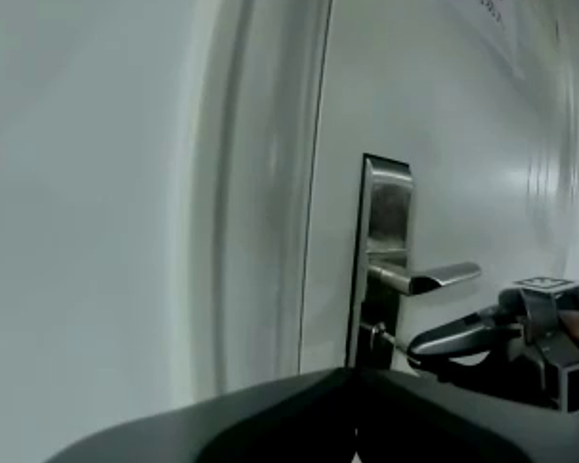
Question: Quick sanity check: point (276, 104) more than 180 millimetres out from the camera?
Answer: yes

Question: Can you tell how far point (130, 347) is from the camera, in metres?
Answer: 0.206 metres

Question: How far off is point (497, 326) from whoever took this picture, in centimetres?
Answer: 21.9 centimetres

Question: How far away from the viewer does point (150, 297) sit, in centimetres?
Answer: 20.9 centimetres

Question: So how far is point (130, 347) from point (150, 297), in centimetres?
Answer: 4.3 centimetres

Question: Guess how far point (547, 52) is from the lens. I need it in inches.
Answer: 21.6 inches

